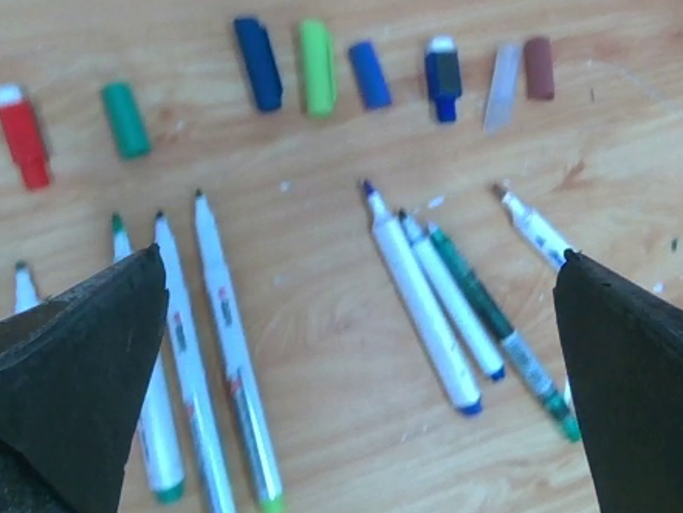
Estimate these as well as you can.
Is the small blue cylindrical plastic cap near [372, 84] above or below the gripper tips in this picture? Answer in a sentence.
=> The small blue cylindrical plastic cap near [372, 84] appears above the gripper tips in the picture.
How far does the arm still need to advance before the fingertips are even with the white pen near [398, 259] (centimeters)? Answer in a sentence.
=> The forward distance from the fingertips along the approach axis to the white pen near [398, 259] is 7.9 cm.
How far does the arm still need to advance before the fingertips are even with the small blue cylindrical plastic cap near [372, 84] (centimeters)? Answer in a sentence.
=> The forward distance from the fingertips along the approach axis to the small blue cylindrical plastic cap near [372, 84] is 14.5 cm.
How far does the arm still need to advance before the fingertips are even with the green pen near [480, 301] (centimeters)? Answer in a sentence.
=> The forward distance from the fingertips along the approach axis to the green pen near [480, 301] is 6.9 cm.
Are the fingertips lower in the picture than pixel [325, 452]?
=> No.
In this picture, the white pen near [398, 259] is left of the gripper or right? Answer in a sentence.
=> From the hand's current position, the white pen near [398, 259] is to the right.
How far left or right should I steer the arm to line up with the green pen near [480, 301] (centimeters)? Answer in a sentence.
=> I need to move sideways to line up with the green pen near [480, 301], and the move is 5.1 cm right.
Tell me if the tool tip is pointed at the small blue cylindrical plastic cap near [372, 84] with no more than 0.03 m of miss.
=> No.
